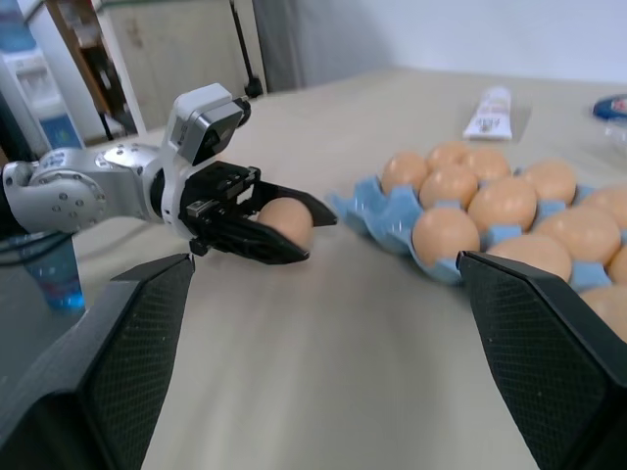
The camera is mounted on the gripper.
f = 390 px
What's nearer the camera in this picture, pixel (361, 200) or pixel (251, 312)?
pixel (251, 312)
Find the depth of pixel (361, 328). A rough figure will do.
about 0.24 m
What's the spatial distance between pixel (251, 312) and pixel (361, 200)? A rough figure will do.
about 0.14 m
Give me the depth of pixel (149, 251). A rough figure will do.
about 0.36 m
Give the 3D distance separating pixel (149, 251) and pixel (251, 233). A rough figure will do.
about 0.15 m
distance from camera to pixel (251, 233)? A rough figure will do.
about 0.27 m
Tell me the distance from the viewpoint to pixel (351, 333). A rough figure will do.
about 0.24 m
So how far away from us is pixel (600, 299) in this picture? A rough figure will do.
about 0.19 m
